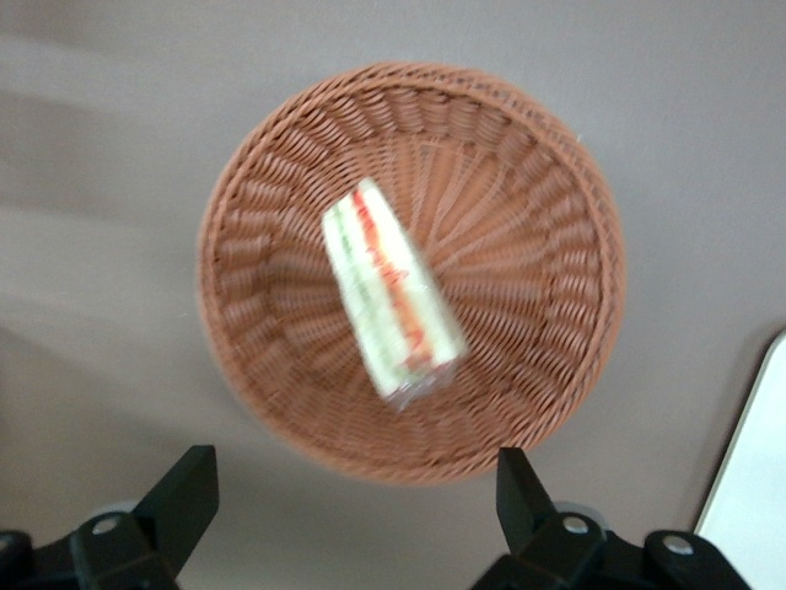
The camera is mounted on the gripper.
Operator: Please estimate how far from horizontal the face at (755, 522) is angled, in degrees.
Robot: 0
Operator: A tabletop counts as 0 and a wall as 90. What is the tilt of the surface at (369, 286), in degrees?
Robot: 43
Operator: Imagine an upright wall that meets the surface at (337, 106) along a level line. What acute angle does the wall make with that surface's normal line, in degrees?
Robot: 63
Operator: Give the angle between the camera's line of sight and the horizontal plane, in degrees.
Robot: 78
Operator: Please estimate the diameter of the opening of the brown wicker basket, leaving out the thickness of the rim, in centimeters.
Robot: 27.2
